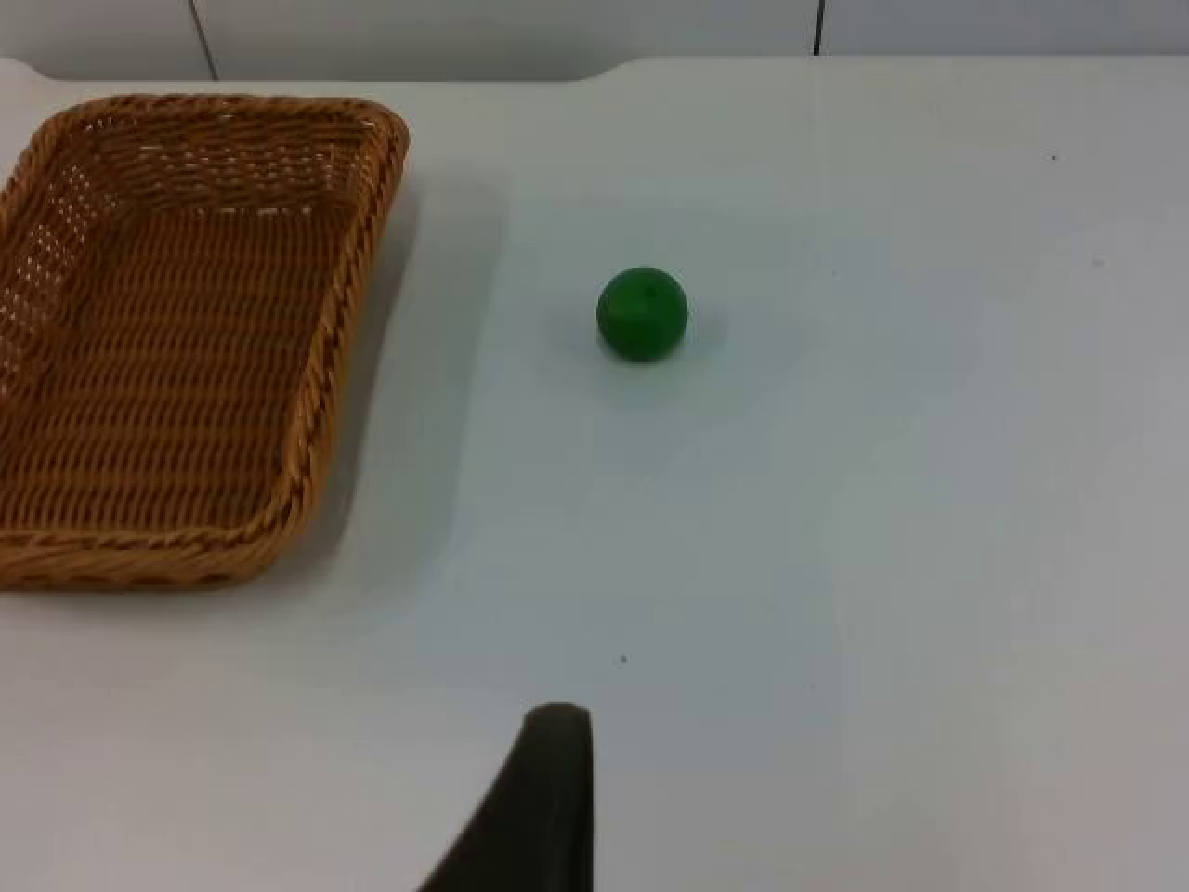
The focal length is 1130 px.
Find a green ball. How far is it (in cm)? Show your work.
Position in the image: (641, 305)
Opposite edges: (642, 268), (642, 361)
Apparent size = 361 - 268 = 93 px
Actual size: about 4.4 cm
Distance = focal length * actual size / apparent size = 1130 * 4.4 / 93 = 53.5 cm
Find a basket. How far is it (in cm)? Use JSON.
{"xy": [188, 236], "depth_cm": 60.6}
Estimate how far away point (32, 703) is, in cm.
44.3
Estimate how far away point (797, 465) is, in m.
0.51
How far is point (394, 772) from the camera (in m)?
0.42
